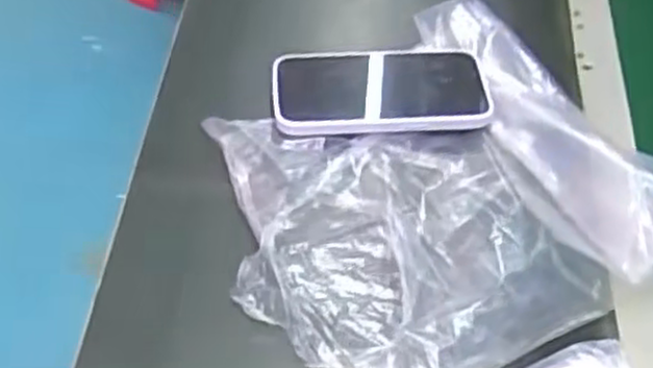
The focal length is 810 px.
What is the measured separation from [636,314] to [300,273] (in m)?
0.195

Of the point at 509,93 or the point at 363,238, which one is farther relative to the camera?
the point at 509,93

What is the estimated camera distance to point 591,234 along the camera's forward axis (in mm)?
491

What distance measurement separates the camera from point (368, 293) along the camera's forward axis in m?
0.483

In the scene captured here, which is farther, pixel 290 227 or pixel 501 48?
pixel 501 48

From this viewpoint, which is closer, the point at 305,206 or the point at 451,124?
the point at 305,206

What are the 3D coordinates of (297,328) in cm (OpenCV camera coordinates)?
(-1.7, 8.2, 45.7)

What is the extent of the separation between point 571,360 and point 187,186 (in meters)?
0.259

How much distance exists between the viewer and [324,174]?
1.714 ft

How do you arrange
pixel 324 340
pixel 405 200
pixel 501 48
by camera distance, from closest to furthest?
pixel 324 340
pixel 405 200
pixel 501 48

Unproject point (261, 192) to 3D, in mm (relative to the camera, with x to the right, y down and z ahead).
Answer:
(-41, 5, 516)

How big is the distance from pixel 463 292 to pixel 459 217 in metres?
0.069

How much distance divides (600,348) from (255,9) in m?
0.631

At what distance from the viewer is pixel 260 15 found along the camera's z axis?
94.9 cm

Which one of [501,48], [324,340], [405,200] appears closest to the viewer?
[324,340]

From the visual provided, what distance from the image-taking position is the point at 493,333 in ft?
1.516

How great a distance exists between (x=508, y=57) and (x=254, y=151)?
0.207 m

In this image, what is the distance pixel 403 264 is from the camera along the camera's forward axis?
1.552 ft

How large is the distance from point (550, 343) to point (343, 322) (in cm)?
11.5

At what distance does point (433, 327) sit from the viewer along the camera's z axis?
435mm

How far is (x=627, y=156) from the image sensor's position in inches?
19.70

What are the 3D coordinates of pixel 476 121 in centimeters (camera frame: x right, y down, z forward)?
(10.2, -4.2, 55.7)

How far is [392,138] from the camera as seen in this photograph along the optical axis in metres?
0.549
